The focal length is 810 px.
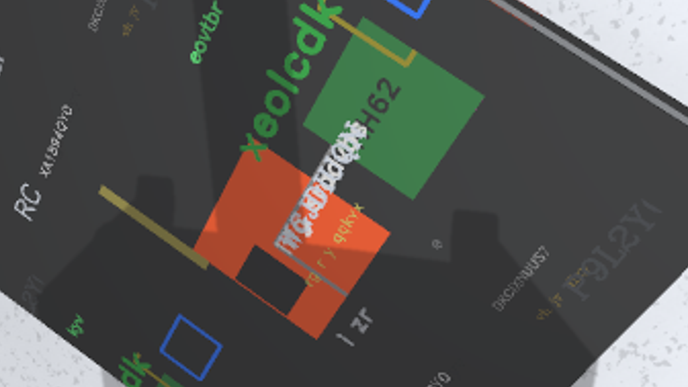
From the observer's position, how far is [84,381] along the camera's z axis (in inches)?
9.70

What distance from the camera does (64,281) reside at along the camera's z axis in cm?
21.4

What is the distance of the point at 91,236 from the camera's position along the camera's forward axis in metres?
0.205

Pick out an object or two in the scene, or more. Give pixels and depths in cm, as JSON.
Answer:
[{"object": "book", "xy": [267, 166], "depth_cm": 18.1}]

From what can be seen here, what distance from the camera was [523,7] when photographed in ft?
0.548

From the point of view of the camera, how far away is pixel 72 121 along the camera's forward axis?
0.195m

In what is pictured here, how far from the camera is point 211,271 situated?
196 millimetres

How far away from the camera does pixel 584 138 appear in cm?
15.7
